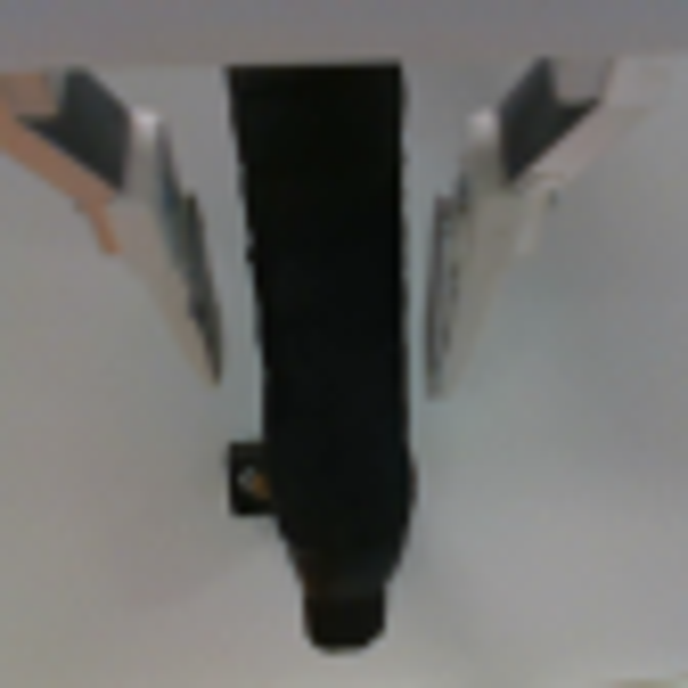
Depth reading at pixel 618,356?
Answer: 26.9 cm
Estimate the distance between the camera and pixel 233,258.
Answer: 25.0 cm
closer to camera: pixel 176,430 or pixel 176,77?
Answer: Pixel 176,77
I need the actual distance from pixel 618,356 to pixel 233,258, not the on-screen one.
Answer: 12.2 cm
What is the direct line distance between pixel 135,479 and pixel 176,430?
Answer: 2.2 cm
Report the depth value at pixel 249,380.
Answer: 26.4 cm
